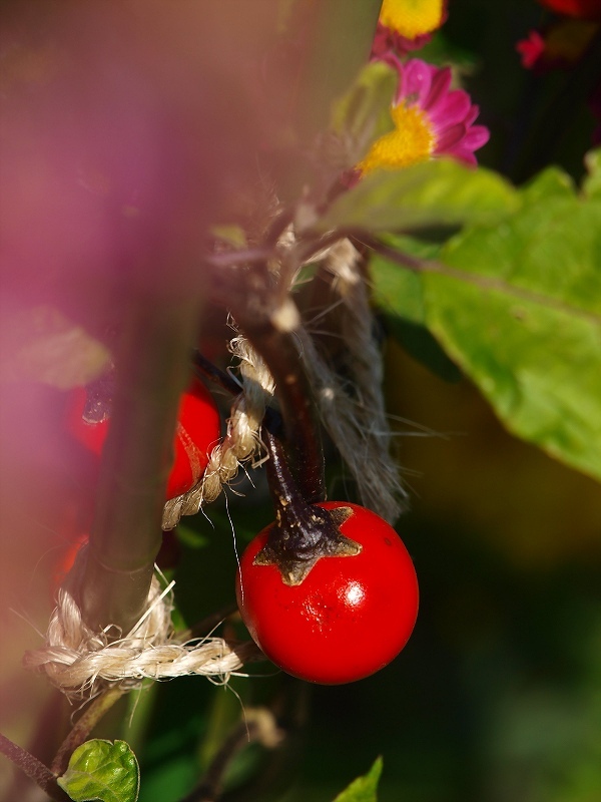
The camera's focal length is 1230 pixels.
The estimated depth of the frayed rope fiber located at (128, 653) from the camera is 166 mm.
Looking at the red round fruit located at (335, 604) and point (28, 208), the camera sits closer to point (28, 208).
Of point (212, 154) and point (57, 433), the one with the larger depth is point (57, 433).
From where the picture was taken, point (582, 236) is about 125 mm away.
